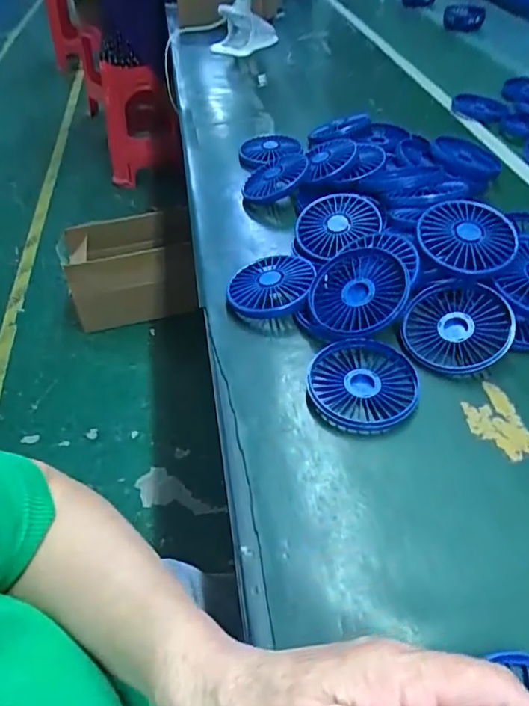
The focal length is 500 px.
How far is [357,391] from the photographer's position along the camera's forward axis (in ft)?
1.317

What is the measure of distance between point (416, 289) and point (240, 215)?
0.240 m

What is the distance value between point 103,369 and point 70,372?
0.116 meters

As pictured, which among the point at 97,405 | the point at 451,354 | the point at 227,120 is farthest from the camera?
the point at 97,405

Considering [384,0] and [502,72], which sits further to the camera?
[384,0]

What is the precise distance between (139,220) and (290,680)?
1.384m

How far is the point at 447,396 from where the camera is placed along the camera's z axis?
395mm

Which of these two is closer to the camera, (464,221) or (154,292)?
(464,221)

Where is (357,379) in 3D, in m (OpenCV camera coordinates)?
(0.076, 0.022, 0.408)

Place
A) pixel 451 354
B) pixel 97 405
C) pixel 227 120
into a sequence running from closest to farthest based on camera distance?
pixel 451 354, pixel 227 120, pixel 97 405

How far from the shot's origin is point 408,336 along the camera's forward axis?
1.440ft

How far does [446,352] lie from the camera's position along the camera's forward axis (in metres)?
0.420

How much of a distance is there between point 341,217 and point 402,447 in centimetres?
25.6

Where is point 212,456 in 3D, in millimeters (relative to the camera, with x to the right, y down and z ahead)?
(-120, 238, 1151)

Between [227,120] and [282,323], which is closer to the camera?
[282,323]

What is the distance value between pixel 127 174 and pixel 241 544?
5.488 feet

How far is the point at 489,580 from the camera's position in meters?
0.299

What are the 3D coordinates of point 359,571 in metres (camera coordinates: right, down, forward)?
(0.059, 0.136, 0.311)

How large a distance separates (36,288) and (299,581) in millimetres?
1356

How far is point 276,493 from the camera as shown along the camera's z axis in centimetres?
34.6

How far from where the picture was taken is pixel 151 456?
1191 mm

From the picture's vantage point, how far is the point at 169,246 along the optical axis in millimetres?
1323

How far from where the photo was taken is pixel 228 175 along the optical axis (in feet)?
2.118
